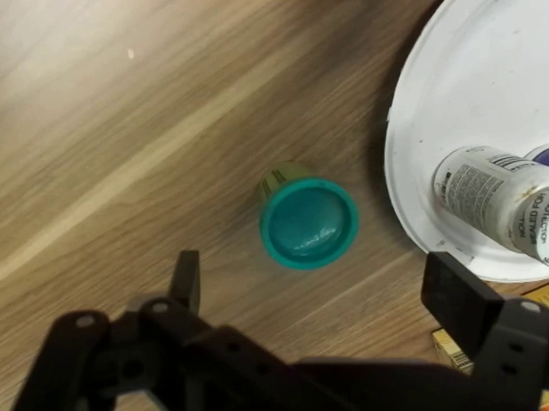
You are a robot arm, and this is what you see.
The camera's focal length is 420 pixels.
If the image is turned a quarter turn clockwise, does the white bottle seen at (495,187) end up higher or lower than the teal lid?

lower

Put a dot at the midpoint of the teal lid and the white bottle seen at (495,187): is the white bottle seen at (495,187) to the dot's right or left?

right

